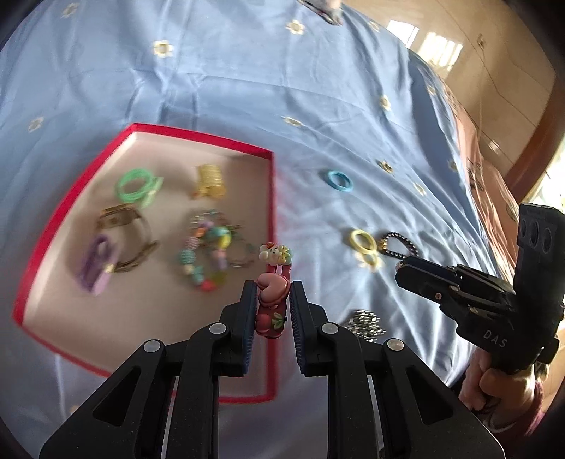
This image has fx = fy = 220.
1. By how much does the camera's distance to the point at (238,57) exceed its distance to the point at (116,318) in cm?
~23.5 cm
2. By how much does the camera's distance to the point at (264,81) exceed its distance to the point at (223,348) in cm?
~33.3 cm
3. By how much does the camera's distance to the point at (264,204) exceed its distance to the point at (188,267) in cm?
~7.7 cm
